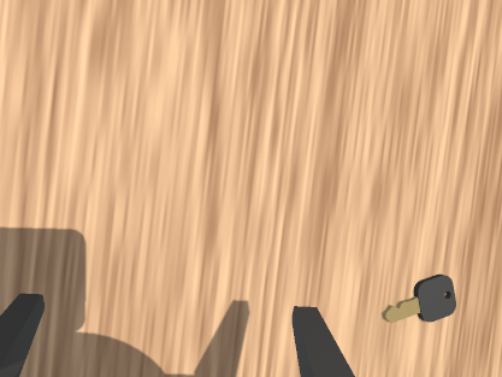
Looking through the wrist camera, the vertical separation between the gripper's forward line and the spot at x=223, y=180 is 1.7 centimetres up.
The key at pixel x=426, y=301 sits 14.3 centimetres from the gripper's fingertips.
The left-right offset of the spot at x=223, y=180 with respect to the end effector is 2.0 centimetres to the right.
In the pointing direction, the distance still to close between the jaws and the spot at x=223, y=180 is 6.2 centimetres.
